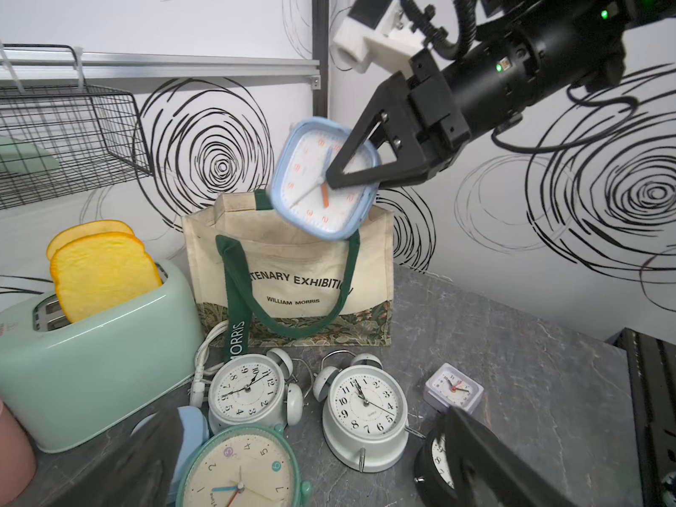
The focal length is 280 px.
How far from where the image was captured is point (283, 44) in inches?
25.28

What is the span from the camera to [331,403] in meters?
0.367

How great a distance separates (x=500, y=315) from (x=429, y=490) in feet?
1.242

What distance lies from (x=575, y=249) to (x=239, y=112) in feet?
2.365

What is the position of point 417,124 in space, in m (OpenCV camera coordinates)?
(0.054, -0.083, 0.202)

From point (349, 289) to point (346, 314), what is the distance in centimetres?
5.2

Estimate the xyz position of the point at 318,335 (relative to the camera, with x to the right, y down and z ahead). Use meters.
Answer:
(-0.037, 0.137, 0.505)

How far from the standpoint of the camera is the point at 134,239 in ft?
1.163

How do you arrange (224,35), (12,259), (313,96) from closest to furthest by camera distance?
(12,259) → (224,35) → (313,96)

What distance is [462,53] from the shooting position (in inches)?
8.19

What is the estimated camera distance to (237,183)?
0.655 metres

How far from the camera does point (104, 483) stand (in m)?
0.057

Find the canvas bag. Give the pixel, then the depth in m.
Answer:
[371,271], 0.435 m

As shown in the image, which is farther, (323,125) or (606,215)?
(606,215)

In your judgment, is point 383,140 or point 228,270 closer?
point 383,140

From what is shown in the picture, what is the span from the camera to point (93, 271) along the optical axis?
32.4cm

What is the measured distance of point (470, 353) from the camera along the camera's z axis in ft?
1.689

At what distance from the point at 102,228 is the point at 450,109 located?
1.380 ft

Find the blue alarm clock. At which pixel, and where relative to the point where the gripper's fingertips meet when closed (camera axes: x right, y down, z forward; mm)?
(305,193), offset (-19, -98, 139)
